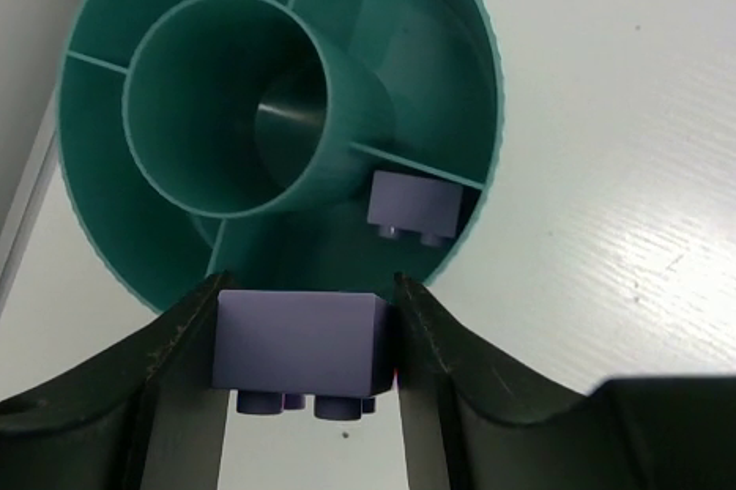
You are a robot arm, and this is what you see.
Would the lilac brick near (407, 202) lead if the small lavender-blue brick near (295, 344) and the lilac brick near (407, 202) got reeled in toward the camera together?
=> no
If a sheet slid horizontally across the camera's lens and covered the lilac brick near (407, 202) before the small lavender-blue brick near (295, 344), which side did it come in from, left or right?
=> right
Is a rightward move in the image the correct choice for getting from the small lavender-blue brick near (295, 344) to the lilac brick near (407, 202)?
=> yes
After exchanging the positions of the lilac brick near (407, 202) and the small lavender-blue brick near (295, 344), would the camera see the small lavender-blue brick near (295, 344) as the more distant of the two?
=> yes
